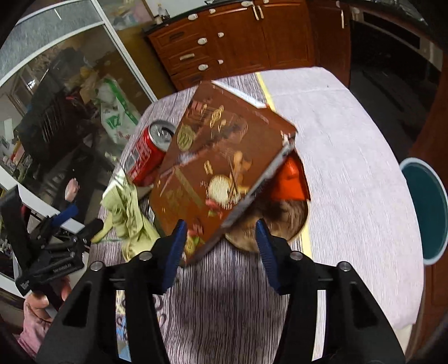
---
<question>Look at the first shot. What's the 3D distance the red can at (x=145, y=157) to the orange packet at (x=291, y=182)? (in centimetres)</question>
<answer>17.0 centimeters</answer>
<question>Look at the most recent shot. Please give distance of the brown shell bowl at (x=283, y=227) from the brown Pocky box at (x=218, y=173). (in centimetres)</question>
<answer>10.4 centimeters</answer>
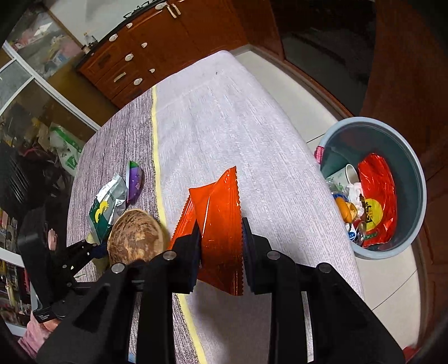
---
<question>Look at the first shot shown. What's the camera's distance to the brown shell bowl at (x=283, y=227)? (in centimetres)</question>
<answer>18.6 centimeters</answer>
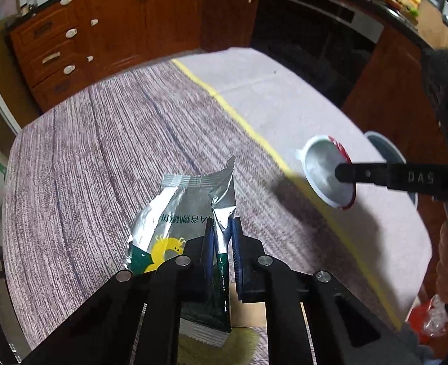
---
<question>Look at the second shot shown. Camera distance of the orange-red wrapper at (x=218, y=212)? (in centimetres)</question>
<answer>10.6 centimeters</answer>
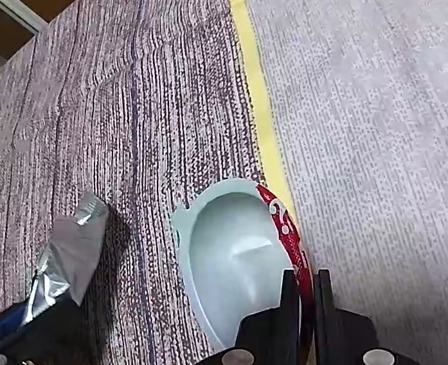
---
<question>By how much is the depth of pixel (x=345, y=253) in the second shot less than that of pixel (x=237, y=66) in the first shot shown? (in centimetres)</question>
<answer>105.4 centimeters</answer>
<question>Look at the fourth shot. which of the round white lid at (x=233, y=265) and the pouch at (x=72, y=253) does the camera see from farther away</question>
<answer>the pouch</answer>
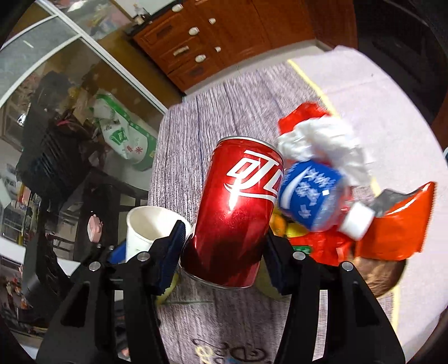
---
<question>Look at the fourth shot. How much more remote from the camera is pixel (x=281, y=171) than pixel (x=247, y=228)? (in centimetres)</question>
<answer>4.5 centimeters</answer>
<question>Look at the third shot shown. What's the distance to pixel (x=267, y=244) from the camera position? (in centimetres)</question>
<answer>16.6 centimeters</answer>
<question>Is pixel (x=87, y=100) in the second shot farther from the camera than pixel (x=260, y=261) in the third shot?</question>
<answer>yes</answer>
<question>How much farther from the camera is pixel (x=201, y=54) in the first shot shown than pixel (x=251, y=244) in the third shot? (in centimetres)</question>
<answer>99.0 centimeters</answer>
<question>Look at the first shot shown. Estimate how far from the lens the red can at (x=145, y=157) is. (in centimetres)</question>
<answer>20.1 centimeters</answer>
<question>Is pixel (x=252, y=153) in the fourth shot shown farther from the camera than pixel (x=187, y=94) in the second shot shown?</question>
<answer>no</answer>
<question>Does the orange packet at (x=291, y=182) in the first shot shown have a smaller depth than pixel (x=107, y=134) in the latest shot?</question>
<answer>yes</answer>
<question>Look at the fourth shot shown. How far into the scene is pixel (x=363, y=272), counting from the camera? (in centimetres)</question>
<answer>15.2 centimeters</answer>
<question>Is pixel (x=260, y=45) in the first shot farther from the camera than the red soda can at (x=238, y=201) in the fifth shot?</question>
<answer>yes</answer>
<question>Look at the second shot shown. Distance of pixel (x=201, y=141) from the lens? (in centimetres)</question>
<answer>24.7 centimeters</answer>
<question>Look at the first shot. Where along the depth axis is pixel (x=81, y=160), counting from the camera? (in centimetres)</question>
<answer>63.4 centimeters</answer>
